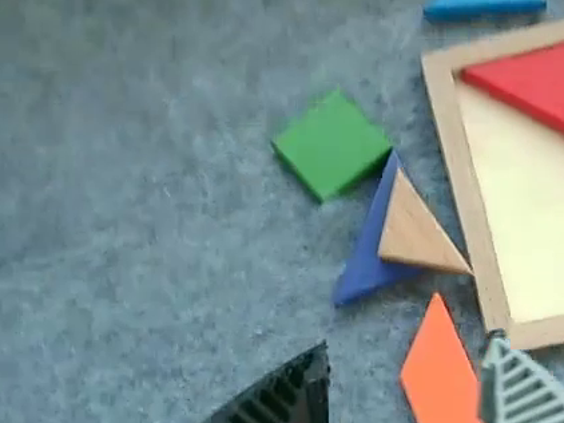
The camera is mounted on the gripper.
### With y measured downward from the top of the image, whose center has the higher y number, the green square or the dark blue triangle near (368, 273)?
the dark blue triangle

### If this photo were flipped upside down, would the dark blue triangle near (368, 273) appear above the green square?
yes

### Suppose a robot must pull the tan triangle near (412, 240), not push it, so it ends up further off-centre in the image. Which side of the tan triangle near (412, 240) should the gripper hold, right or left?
right

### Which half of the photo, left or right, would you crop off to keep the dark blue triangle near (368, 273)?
left

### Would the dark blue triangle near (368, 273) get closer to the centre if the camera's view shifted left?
no

